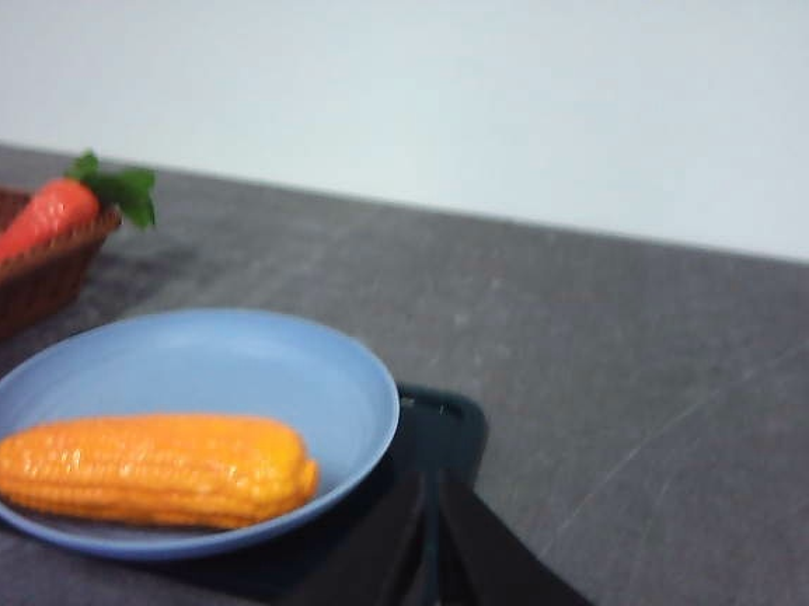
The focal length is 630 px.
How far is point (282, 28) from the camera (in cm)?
69.2
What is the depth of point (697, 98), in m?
0.631
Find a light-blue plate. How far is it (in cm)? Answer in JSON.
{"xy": [250, 365], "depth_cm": 39.6}
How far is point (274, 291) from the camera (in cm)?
51.6
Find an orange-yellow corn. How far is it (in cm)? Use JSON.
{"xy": [147, 470], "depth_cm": 25.4}
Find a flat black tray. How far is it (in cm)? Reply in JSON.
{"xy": [445, 428], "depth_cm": 36.5}
